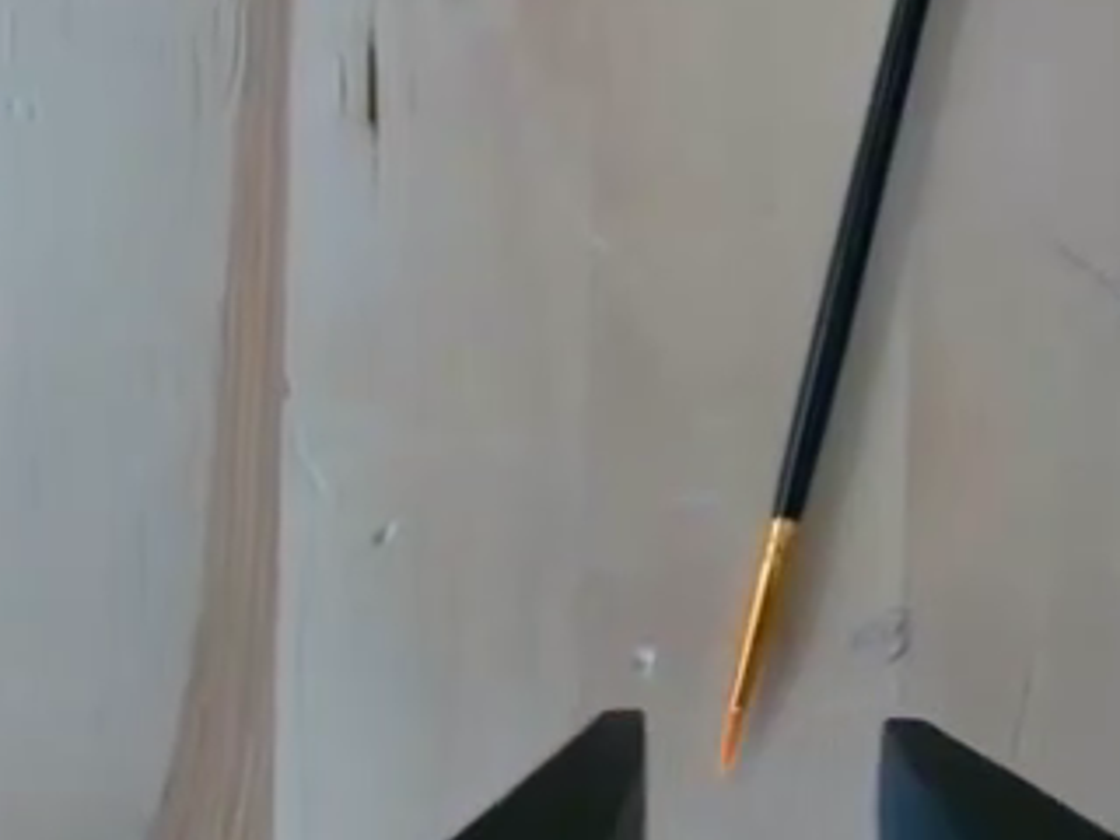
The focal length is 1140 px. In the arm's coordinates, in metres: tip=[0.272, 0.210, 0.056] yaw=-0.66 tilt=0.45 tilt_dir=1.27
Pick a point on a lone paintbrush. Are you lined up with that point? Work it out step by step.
Lone paintbrush: at (824, 337)
Going straight down, the gripper lands at: (804, 755)
Gap right in the picture ≈ 0.004 m
Gap up in the picture ≈ 0.055 m
Picture right, in the arm's axes = (cos(yaw), sin(yaw)) = (cos(-0.66), sin(-0.66)) = (0.790, -0.613)
Picture up, in the arm's axes = (-sin(yaw), cos(yaw)) = (0.613, 0.790)
Move = gap right × picture right + gap up × picture up = 0.004 × (0.790, -0.613) + 0.055 × (0.613, 0.790) = (0.037, 0.041) m
New position = tip + move = (0.272, 0.210) + (0.037, 0.041) = (0.309, 0.251) m
Distance to move = √(0.037² + 0.041²) = 0.055 m
Lined up (within 0.02 m)? 0.055 ≥ 0.02, so no
